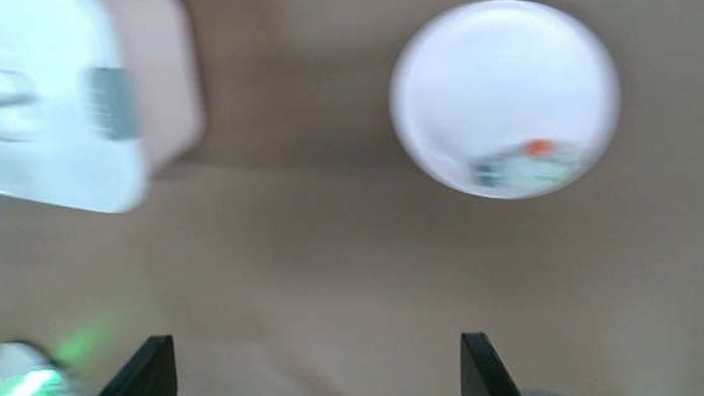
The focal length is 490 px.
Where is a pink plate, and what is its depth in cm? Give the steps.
Position in the image: (499, 75)
Edges: (505, 0), (505, 198)
Size in pixels = 198 - 0 = 198 px
Actual size ~ 18.2 cm
Distance = focal length * actual size / size in pixels = 490 * 18.2 / 198 = 45.0 cm
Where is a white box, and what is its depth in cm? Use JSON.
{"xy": [23, 112], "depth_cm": 46.4}
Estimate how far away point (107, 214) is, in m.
0.720
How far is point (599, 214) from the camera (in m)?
0.459
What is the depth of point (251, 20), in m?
0.511
